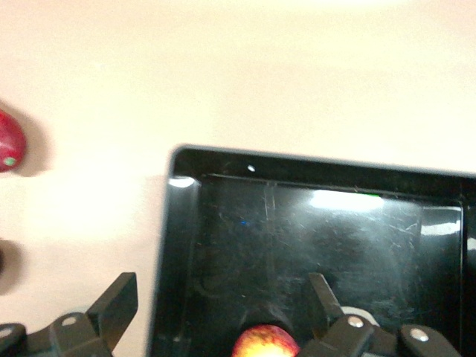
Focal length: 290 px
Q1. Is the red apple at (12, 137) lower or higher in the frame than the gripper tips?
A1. The red apple at (12, 137) is higher in the frame.

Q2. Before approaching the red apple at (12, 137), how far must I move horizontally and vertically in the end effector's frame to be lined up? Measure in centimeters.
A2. Move the gripper 23.6 centimeters to the left and 9.7 centimeters up.

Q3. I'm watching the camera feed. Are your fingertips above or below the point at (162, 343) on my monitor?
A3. The fingertips appear above the point at (162, 343) in the image.

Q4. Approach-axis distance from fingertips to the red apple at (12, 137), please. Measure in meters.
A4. Approximately 0.152 meters.

